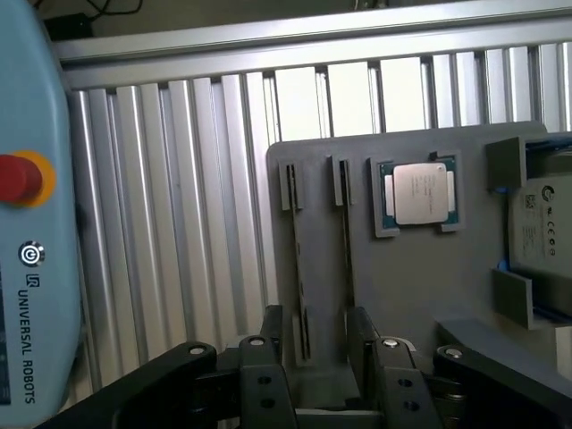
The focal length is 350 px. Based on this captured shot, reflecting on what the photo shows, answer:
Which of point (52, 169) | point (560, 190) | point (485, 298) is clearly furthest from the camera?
point (485, 298)

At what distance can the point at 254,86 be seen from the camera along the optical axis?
10.51 inches

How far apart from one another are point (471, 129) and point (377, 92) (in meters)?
0.074

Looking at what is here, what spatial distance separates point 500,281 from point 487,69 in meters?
0.160

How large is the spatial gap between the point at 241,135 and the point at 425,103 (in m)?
0.143

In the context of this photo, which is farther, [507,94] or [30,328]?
[507,94]

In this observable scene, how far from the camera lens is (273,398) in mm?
77

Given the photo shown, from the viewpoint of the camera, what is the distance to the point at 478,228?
261mm

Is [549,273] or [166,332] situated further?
[166,332]

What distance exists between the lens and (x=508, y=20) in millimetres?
266

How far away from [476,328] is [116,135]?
30.2 cm

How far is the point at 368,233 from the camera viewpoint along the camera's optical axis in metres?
0.262

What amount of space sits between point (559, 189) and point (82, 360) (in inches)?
14.01

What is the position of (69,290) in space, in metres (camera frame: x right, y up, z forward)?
(-0.146, -0.048, 0.236)

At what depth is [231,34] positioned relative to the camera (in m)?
0.262

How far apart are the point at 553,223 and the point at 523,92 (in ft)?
0.374

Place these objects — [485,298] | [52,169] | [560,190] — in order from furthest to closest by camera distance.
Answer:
[485,298] → [52,169] → [560,190]

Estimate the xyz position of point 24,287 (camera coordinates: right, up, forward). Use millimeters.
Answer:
(-175, -46, 234)

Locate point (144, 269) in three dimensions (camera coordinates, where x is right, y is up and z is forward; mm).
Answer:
(-110, -40, 274)

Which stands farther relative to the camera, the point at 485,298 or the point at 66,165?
the point at 485,298

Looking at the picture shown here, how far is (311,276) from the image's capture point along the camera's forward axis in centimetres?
26.5

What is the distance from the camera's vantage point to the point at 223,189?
0.892 feet

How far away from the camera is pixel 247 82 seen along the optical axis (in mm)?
267
